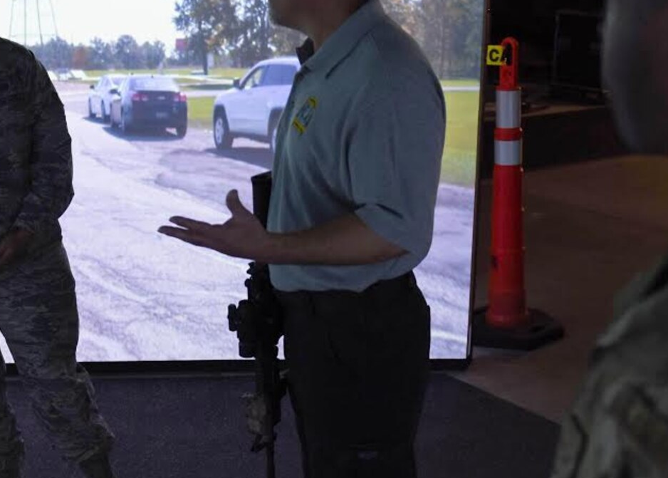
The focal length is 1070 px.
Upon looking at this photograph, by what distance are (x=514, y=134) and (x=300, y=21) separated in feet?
7.87

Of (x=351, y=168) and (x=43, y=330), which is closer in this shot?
(x=351, y=168)

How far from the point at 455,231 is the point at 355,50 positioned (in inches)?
82.0

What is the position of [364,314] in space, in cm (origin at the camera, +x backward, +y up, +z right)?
(-189, -14, 6)

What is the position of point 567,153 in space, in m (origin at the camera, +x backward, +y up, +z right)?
(-8.55, 0.68, 1.86)

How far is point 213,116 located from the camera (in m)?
3.81

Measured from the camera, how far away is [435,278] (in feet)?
12.9

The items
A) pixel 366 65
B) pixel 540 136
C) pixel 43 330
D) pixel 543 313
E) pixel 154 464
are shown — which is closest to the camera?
pixel 366 65

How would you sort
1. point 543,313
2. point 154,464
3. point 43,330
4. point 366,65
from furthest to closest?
point 543,313, point 154,464, point 43,330, point 366,65

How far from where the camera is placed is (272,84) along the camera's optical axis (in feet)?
12.1

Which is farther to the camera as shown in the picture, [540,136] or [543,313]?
[540,136]

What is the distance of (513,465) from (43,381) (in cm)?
145

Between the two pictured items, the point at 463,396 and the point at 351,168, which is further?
the point at 463,396

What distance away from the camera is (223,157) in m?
3.84

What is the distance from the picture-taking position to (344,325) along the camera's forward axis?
189 centimetres

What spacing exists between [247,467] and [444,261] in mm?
1105

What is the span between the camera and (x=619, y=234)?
6119mm

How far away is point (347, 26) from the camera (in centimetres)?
184

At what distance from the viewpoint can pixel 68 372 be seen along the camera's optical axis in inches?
111

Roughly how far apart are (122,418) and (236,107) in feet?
3.78

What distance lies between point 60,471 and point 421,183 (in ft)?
6.33

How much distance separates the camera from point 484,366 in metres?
4.10

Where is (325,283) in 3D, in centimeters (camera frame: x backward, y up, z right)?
(-190, -8, -1)
